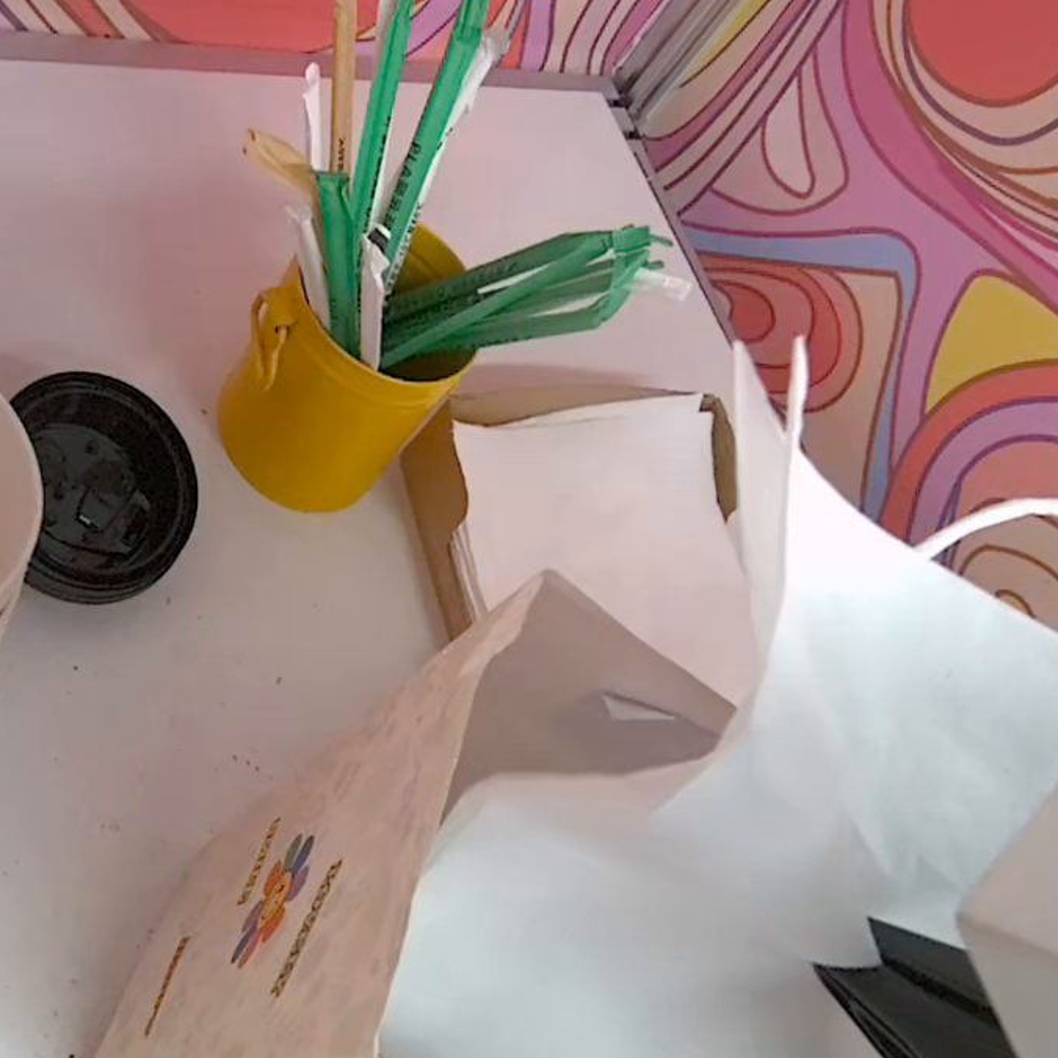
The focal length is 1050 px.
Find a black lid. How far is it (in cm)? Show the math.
Location: (121, 486)
Edges: (100, 376), (116, 599)
Apparent size = √((116 - 100)² + (599 - 376)²) = 224 px
Physical size ≈ 9.3 cm
Depth = focal length × physical size / apparent size = 1050 × 9.3 / 224 = 43.6 cm
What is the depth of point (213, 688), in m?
0.488
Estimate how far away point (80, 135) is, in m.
0.573
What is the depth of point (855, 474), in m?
0.809
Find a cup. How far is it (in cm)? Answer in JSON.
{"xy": [320, 420], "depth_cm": 48.6}
